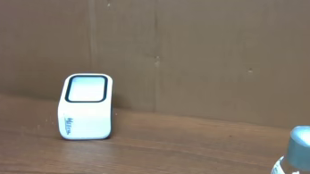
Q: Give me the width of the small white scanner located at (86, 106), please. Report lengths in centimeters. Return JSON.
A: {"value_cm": 9.1}
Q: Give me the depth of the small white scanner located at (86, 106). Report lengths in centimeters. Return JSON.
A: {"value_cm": 50.3}
